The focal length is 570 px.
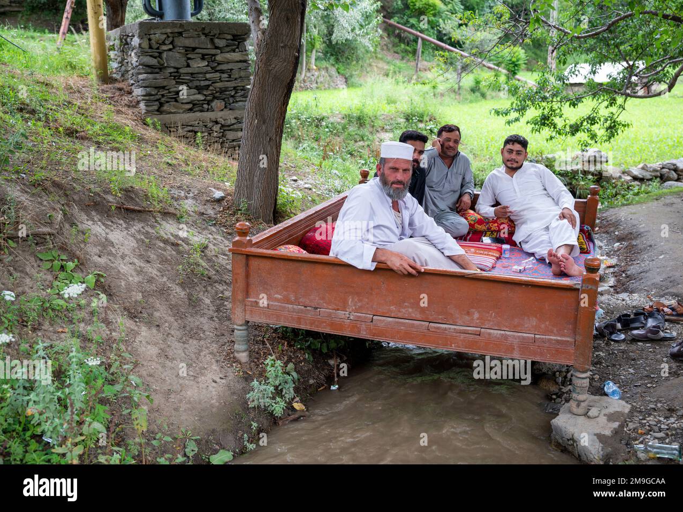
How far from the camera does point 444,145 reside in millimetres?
6206

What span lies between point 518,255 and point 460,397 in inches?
67.4

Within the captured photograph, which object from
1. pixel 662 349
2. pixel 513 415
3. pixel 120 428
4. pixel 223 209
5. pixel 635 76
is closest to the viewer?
pixel 120 428

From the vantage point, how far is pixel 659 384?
4652 mm

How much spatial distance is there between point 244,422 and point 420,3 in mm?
29837

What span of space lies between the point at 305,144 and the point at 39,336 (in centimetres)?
927

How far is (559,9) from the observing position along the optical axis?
9.13 m

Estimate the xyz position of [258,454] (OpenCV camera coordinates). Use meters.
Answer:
(-0.58, 1.38, 3.98)

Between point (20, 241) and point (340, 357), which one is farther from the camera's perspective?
point (340, 357)

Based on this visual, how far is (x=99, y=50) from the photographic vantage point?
9.42 metres

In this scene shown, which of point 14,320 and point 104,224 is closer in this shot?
point 14,320

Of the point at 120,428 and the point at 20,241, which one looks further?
the point at 20,241

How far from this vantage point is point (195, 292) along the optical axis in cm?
528

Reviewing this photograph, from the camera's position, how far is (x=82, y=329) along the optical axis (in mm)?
4142

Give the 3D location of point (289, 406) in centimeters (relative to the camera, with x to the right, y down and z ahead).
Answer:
(-41, 121, 459)

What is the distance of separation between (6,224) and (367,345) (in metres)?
3.40

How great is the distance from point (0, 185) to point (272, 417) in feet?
10.0

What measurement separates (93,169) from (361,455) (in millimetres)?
4166

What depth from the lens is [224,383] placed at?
441 centimetres

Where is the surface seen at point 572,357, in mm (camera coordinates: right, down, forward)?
(1523, 667, 3764)

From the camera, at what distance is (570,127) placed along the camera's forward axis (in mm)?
10434

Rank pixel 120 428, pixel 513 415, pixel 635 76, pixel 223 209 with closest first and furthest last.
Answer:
pixel 120 428
pixel 513 415
pixel 223 209
pixel 635 76

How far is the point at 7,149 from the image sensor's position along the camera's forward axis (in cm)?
491
